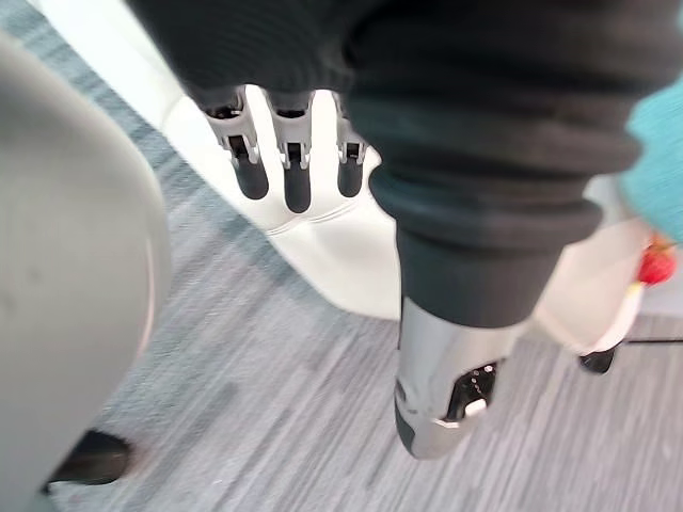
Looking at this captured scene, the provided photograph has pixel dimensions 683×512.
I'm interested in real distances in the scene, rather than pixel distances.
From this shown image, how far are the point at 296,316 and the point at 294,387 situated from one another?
0.457 ft

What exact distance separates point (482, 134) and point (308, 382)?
662 mm

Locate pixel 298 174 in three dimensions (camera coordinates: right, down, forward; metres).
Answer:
(-0.027, -0.049, 0.174)

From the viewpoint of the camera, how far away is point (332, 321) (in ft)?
2.233

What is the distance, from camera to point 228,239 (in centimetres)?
58.8

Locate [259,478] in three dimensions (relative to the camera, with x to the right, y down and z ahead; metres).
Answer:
(-0.164, 0.392, 0.594)

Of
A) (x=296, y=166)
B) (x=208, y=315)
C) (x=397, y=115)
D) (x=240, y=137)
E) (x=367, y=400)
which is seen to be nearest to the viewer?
(x=397, y=115)

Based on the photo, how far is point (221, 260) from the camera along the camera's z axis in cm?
58.1

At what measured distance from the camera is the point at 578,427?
1.240 m

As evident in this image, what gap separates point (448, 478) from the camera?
2.774ft

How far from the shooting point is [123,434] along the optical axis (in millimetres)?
495

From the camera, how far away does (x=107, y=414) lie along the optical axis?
48.6 centimetres

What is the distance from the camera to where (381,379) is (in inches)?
29.10

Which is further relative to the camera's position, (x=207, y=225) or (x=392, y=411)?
(x=392, y=411)

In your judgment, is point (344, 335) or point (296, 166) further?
point (344, 335)

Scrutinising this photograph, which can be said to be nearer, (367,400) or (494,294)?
(494,294)

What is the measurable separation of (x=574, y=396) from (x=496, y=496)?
53.9 centimetres

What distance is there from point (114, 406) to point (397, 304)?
0.454 metres

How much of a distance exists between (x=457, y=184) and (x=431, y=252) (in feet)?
0.046

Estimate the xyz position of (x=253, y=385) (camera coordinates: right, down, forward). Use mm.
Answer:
(-176, 222, 595)

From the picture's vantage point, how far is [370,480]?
71.9cm

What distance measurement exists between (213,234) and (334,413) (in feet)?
1.424

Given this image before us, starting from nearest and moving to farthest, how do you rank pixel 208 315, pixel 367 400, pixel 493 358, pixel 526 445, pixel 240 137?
pixel 493 358 → pixel 240 137 → pixel 208 315 → pixel 367 400 → pixel 526 445
